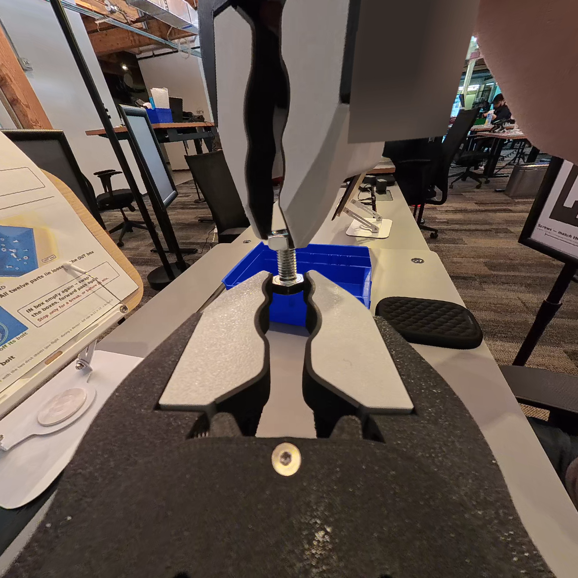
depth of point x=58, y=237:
13.1 inches.
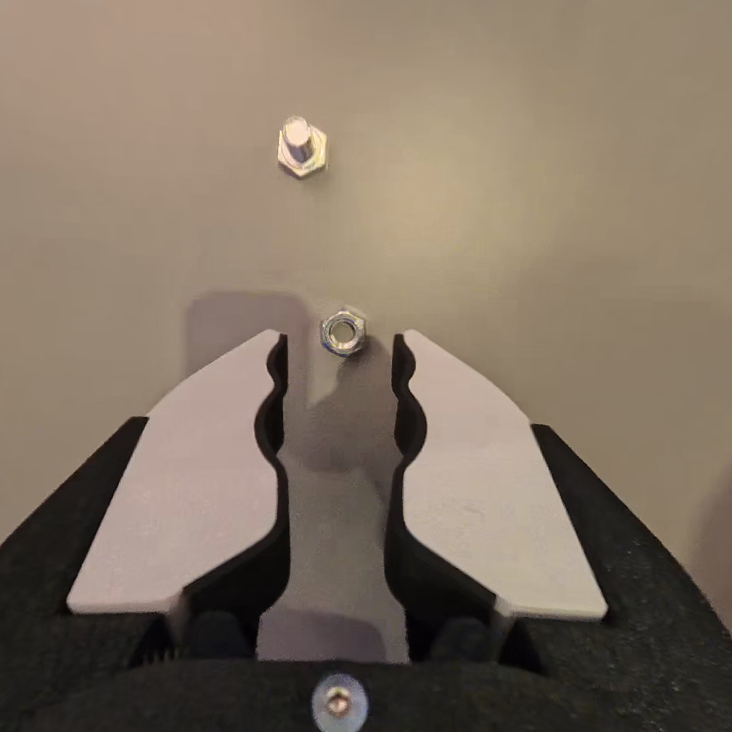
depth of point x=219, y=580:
2.5 inches.
